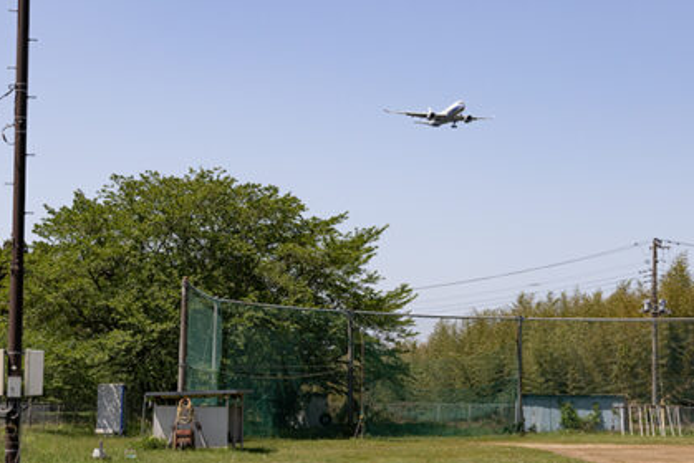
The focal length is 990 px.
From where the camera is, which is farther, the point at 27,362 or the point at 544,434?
the point at 544,434

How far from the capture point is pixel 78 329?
47939 millimetres

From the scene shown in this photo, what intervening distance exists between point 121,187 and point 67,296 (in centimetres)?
652

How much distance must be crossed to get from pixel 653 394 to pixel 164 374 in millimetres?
23013

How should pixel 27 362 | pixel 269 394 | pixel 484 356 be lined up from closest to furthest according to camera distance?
pixel 27 362, pixel 269 394, pixel 484 356

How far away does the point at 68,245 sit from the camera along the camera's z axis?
160 ft

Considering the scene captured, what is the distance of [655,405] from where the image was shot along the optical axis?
45.2 metres

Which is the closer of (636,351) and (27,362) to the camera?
(27,362)

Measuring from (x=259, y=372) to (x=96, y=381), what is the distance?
12114mm

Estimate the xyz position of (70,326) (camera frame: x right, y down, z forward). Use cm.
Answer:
(-1323, 457, 4799)

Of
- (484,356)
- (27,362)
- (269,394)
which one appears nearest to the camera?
(27,362)

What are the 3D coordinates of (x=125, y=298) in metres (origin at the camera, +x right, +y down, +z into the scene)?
(-10.20, 3.09, 46.02)

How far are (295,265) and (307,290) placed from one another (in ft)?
5.55

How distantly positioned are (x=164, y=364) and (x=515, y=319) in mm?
16422

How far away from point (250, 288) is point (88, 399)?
32.2 ft

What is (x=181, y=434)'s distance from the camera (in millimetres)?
28648

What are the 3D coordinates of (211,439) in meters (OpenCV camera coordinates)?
(-4.01, 6.15, 29.44)

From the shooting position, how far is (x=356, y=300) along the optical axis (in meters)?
49.3

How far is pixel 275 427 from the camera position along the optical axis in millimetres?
38045

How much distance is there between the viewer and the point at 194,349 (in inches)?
1421

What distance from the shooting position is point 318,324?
41.6 metres

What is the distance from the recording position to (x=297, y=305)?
155 feet
